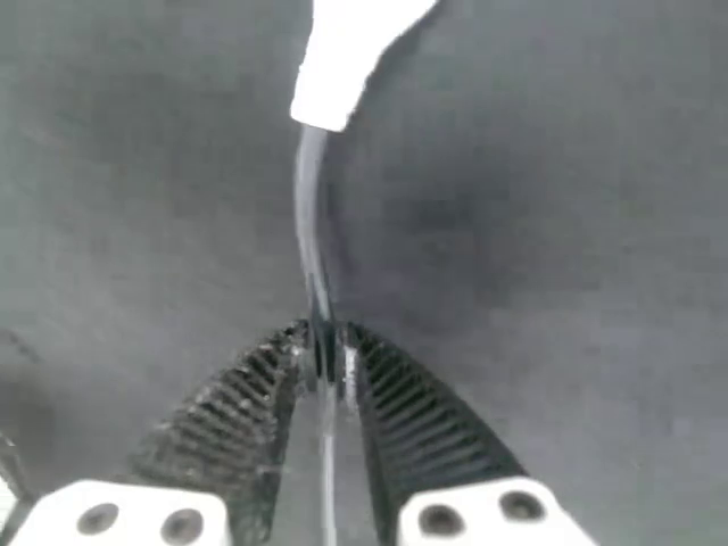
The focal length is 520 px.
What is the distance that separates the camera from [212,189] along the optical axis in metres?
0.128

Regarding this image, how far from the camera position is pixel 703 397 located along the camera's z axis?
172 millimetres

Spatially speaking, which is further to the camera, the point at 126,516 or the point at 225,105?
the point at 225,105

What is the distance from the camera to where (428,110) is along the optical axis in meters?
0.113

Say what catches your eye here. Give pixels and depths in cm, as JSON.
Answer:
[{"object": "plug", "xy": [347, 63], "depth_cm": 10.3}]

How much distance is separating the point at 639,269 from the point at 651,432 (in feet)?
0.269

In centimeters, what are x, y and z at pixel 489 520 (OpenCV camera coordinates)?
(1.9, 3.6, 7.3)

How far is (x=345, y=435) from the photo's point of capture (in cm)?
19.3

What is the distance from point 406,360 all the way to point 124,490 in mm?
61

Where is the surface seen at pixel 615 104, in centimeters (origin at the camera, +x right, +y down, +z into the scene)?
(5.5, -3.4, 11.1)

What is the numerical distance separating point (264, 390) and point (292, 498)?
14.8 centimetres

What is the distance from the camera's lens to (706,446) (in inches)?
7.53

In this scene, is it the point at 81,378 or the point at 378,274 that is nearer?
the point at 378,274

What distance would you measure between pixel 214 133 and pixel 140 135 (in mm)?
17

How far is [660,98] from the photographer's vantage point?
10.9 centimetres

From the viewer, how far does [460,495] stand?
0.253 feet

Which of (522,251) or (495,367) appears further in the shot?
(495,367)

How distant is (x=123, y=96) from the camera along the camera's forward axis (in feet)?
0.375
